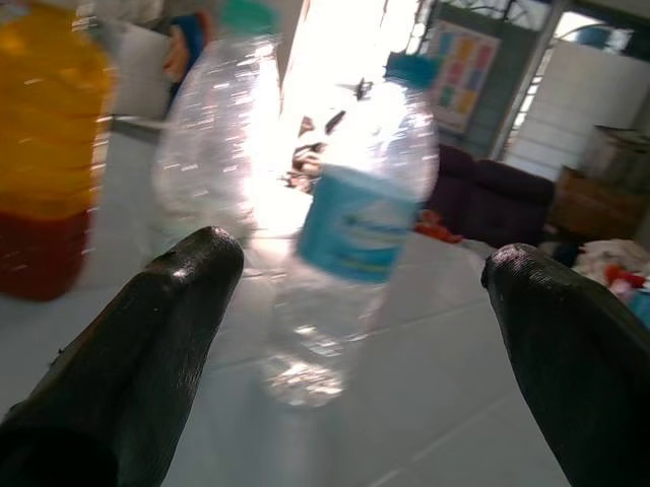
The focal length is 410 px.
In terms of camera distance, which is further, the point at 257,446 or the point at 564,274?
the point at 257,446

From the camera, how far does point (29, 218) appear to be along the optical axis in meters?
0.237

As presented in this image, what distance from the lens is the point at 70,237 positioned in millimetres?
259

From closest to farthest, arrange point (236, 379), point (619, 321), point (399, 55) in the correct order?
point (619, 321)
point (399, 55)
point (236, 379)

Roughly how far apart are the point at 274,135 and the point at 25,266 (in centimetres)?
17.2

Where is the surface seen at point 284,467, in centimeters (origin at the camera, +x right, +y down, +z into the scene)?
(-2.0, 11.5, 20.6)

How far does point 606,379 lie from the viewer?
6.2cm

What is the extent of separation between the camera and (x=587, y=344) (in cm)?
6.6

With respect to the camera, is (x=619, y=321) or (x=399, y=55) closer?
(x=619, y=321)

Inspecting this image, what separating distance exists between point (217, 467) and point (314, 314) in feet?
0.287

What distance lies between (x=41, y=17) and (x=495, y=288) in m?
0.249

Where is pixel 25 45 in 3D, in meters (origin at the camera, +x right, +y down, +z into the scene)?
(-0.151, -0.099, 0.207)

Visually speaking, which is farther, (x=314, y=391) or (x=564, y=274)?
(x=314, y=391)

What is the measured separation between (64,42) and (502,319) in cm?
24.8

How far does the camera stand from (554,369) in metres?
0.073

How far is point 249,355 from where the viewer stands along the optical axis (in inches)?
10.93

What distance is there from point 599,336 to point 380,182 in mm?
143

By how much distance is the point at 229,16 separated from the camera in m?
0.202

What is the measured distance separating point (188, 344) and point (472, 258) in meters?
0.698

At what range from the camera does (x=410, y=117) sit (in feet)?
0.672

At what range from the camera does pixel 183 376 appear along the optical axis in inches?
2.77

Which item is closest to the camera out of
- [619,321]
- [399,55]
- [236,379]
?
[619,321]

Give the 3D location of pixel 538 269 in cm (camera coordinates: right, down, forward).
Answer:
(4.4, 0.6, 8.4)
